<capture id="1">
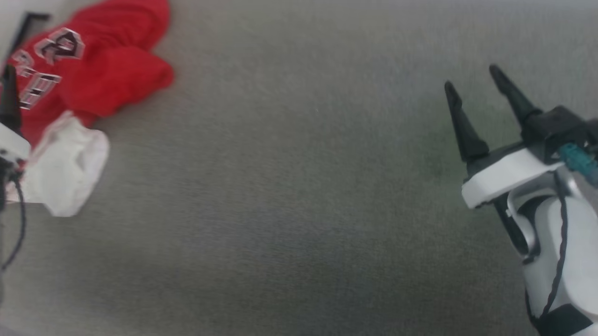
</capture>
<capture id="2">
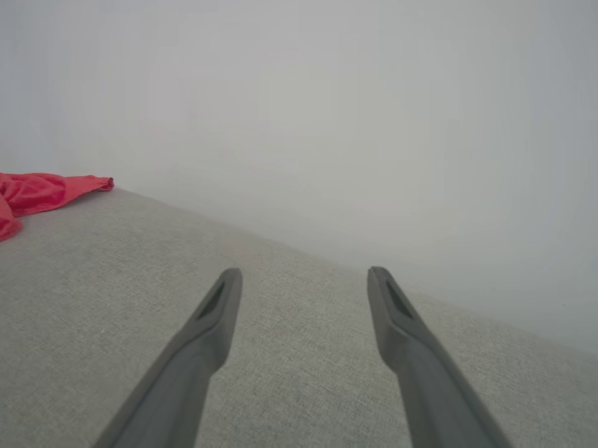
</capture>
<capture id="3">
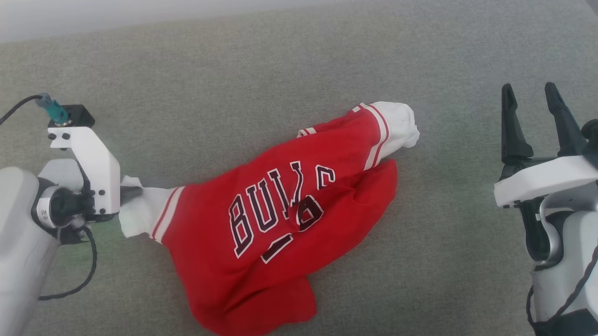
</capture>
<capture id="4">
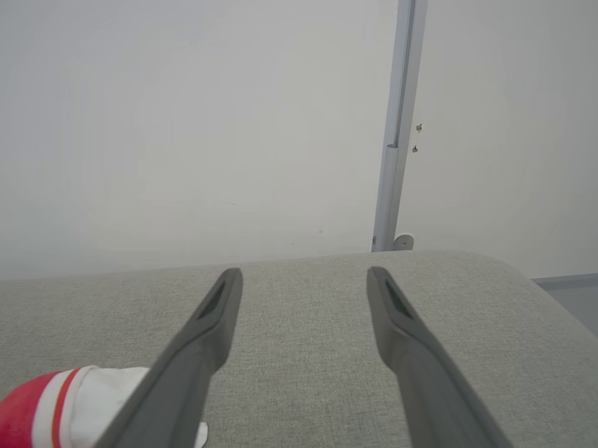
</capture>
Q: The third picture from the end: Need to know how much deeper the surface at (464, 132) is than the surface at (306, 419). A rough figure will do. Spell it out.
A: Six inches.
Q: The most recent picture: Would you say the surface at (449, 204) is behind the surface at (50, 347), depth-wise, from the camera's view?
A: Yes.
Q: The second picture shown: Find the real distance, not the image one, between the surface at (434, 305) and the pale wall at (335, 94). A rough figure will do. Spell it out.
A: Eleven inches.
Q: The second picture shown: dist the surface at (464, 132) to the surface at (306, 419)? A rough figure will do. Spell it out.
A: Thirteen inches.
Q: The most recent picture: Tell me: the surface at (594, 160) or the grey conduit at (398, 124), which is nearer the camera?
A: The grey conduit at (398, 124).
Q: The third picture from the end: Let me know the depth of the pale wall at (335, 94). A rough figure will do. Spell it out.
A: Fifteen inches.
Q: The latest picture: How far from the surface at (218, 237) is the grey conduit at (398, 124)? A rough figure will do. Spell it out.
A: Fifteen inches.
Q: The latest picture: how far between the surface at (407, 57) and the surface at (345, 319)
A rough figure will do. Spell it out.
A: Seventeen inches.
